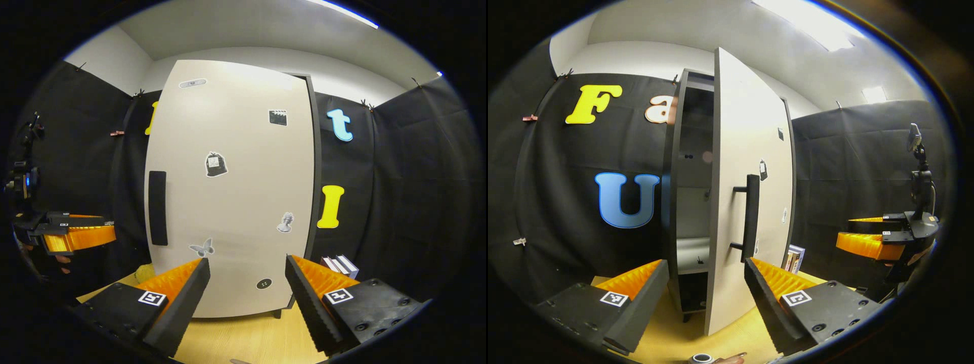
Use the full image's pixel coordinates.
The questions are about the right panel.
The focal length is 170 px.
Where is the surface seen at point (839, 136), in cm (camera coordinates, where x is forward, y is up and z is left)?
(97.2, 38.1, -82.4)

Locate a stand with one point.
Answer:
(922, 167)

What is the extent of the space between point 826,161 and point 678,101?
43.05 inches

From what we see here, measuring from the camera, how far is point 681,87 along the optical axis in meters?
0.358

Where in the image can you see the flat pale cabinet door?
[737, 202]

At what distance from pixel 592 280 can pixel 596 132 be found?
34.93 inches

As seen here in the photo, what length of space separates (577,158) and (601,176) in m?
0.171

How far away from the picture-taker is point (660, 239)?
28.45 inches

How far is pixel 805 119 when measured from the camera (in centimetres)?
118.8

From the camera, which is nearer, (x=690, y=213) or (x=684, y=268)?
(x=684, y=268)

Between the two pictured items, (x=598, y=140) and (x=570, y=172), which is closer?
(x=570, y=172)

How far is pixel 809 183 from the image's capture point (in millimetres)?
1128

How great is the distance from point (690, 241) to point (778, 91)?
212.0 centimetres

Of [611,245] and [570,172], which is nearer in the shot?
[570,172]

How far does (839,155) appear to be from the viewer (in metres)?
0.972

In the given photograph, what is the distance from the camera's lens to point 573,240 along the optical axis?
1.466ft

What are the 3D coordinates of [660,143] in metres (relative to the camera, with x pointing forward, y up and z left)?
(0.775, 0.237, 0.367)

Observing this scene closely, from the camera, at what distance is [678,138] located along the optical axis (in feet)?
1.137

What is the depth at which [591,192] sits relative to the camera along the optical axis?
1.773 ft
